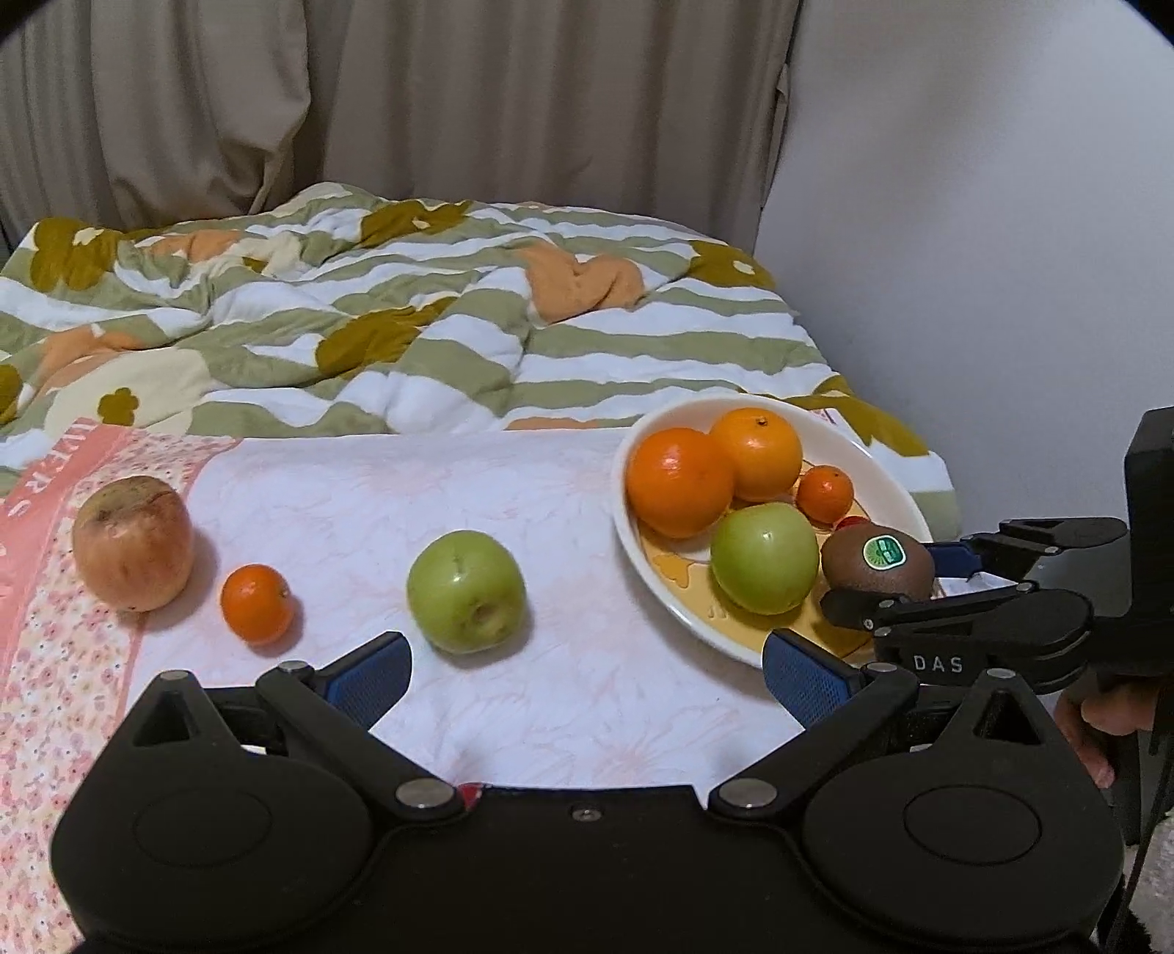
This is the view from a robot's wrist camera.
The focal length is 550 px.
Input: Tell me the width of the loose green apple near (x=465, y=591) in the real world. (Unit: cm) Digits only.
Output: 5.0
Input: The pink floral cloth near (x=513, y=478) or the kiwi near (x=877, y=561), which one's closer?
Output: kiwi
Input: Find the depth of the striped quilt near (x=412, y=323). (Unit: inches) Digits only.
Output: 27.3
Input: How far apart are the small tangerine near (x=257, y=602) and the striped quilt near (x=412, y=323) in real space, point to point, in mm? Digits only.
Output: 576
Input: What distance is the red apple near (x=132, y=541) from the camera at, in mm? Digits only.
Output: 187
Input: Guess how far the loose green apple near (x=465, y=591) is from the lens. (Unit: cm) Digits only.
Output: 21.7
